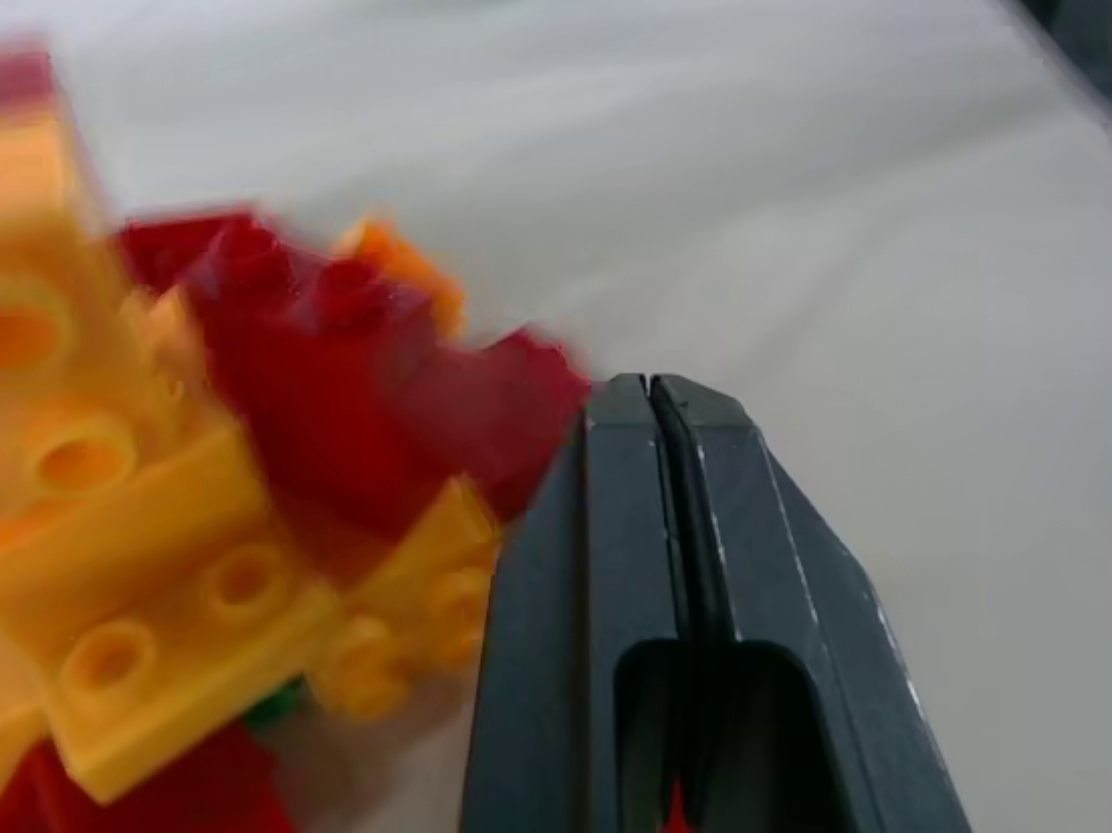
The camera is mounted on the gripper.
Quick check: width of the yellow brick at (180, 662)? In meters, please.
Edge to edge, the yellow brick at (180, 662) spans 0.018 meters.
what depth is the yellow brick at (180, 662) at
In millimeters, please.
The yellow brick at (180, 662) lies at roughly 94 millimeters from the camera.
